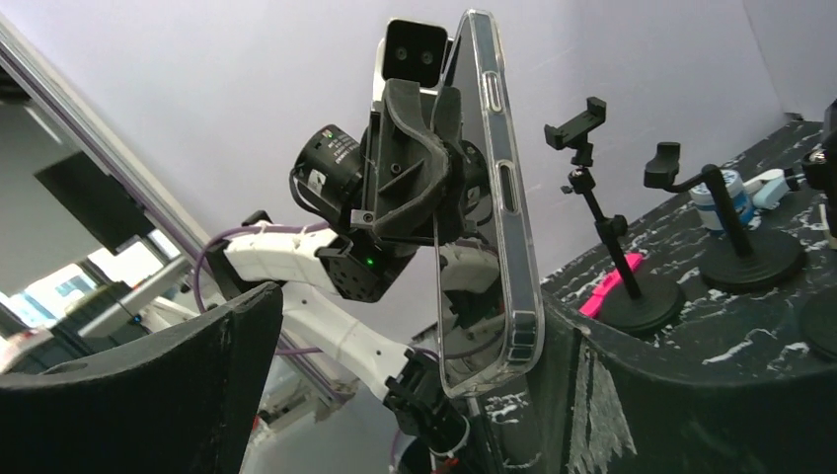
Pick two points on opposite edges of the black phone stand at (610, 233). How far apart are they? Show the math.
Physical size ≈ 28.9 cm
Opposite edges: (565, 123), (650, 331)
Size in pixels = √((650 - 565)² + (331 - 123)²) = 225 px
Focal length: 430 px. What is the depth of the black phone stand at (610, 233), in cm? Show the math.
Distance = focal length · physical size / size in pixels = 430 · 28.9 / 225 = 55.2 cm
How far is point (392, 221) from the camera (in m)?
0.225
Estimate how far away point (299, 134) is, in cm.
75.2
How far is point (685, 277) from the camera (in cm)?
59.8
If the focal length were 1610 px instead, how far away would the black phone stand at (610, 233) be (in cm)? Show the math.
Distance = focal length · physical size / size in pixels = 1610 · 28.9 / 225 = 206.8 cm
